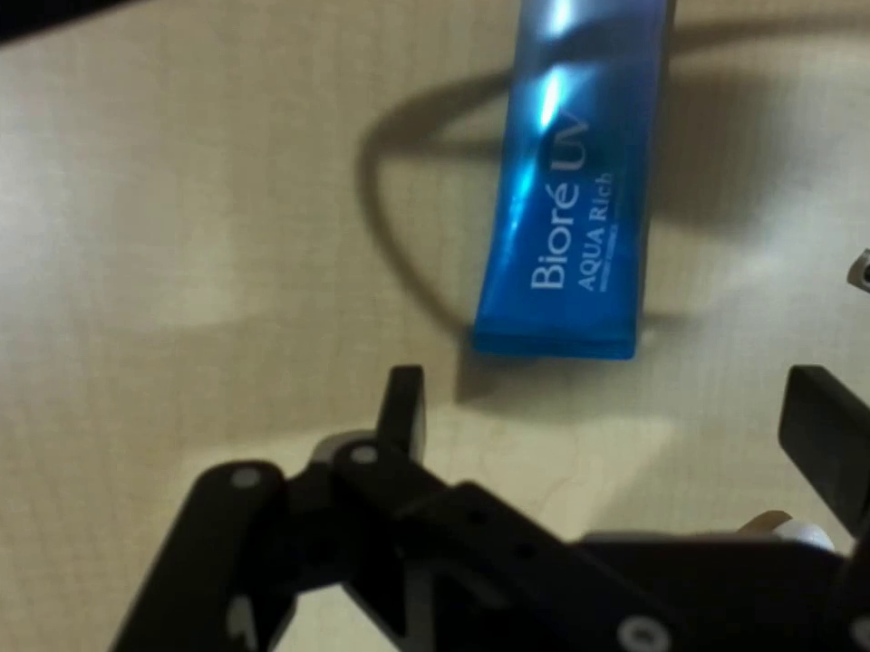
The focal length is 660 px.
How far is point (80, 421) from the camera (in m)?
0.198
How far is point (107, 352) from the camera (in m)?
0.195
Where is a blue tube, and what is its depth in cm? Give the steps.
Pixel: (565, 256)
Opposite edges: (501, 168), (646, 183)
Span in the image = sqrt((646 - 501)^2 + (183 - 168)^2) = 146 px
True span ≈ 4.3 cm
Depth = focal length * true span / span in the image = 660 * 4.3 / 146 = 19.4 cm
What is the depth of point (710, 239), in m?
0.230
